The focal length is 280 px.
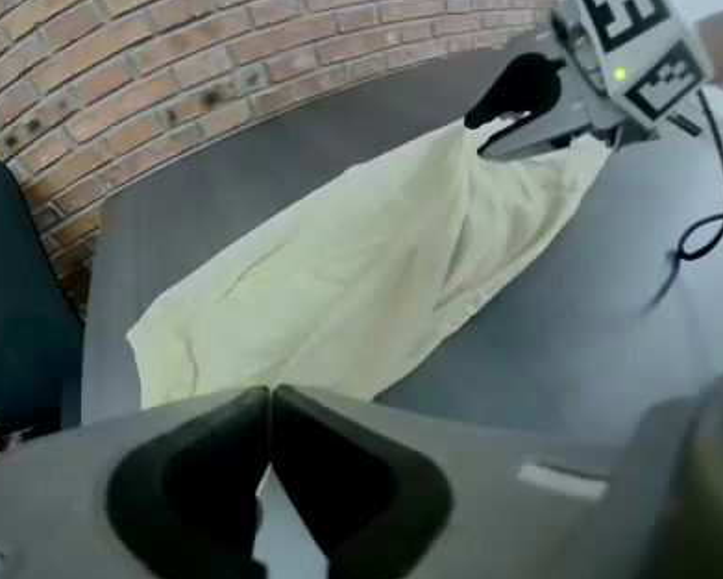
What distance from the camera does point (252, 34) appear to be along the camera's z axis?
0.371 m

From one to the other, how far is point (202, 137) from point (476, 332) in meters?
0.577

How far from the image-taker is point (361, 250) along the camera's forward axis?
0.287 m

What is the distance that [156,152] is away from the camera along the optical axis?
41.2 cm

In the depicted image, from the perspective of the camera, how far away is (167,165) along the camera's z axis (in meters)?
0.435

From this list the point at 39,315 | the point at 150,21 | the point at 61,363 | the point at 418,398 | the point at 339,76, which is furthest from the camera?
the point at 339,76

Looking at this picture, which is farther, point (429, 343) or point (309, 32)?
point (309, 32)

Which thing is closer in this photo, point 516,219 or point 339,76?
point 516,219

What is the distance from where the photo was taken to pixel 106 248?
0.312 meters

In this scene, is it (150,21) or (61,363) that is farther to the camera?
(61,363)

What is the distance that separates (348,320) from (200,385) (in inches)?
5.52

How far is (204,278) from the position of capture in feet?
0.898

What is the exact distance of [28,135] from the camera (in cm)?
21.6

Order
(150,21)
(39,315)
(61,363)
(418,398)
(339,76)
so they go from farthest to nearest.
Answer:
(339,76), (61,363), (39,315), (150,21), (418,398)

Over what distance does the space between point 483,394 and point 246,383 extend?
183mm

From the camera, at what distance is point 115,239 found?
1.062 ft

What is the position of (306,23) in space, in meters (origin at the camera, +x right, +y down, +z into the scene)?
(-0.071, -0.534, 0.413)

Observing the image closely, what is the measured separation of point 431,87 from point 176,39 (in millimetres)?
525

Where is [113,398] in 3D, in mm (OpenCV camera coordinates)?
(-229, 119, 196)

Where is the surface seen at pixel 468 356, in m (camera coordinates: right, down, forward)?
(0.086, 0.053, 0.230)

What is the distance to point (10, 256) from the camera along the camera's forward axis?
0.226 m

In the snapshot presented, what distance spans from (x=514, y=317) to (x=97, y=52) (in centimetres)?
68.9

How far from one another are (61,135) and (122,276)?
0.342 metres
